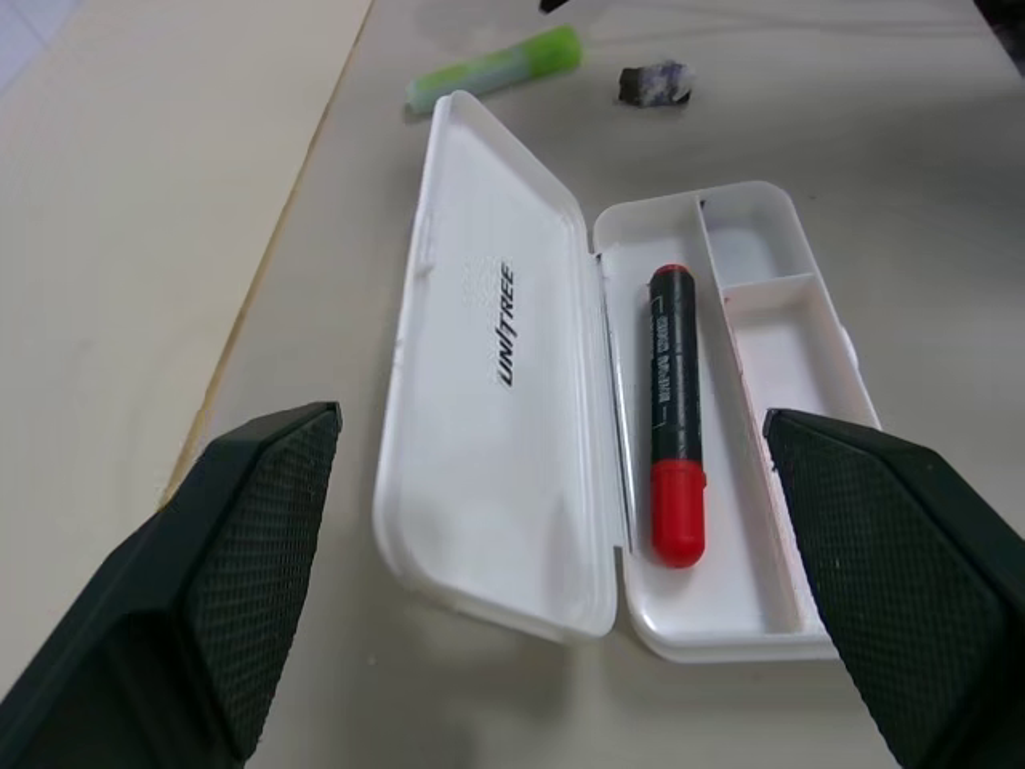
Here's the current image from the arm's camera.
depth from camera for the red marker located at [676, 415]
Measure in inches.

8.4 in.

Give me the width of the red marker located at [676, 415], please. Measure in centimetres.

1.6 cm.

